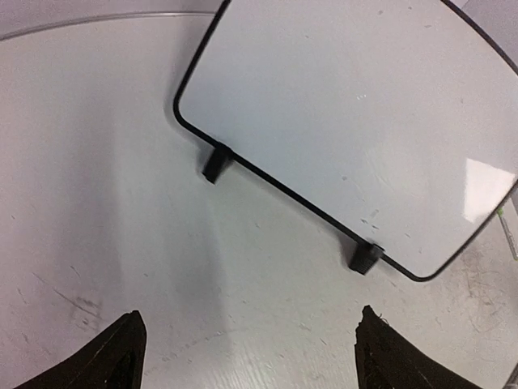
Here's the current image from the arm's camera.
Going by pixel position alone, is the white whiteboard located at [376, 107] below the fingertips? no
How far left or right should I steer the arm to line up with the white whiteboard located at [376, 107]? right 3.8 inches
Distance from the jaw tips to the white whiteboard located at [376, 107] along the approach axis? 5.6 inches
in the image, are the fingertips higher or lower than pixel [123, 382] higher
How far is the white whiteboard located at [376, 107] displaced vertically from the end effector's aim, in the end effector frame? up 2.4 inches
